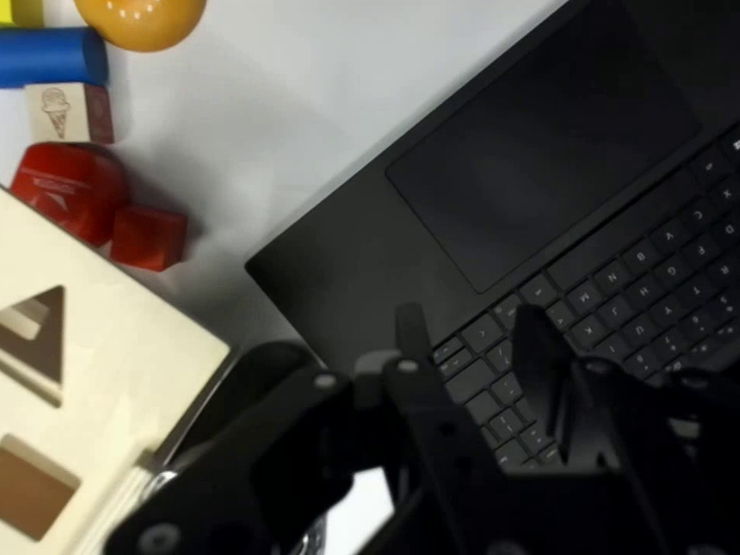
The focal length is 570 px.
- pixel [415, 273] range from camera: 325 mm
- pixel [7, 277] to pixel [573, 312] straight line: 281 mm
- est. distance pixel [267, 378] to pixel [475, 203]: 157 mm
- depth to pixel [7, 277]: 197 mm
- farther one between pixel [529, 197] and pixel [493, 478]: Pixel [529, 197]
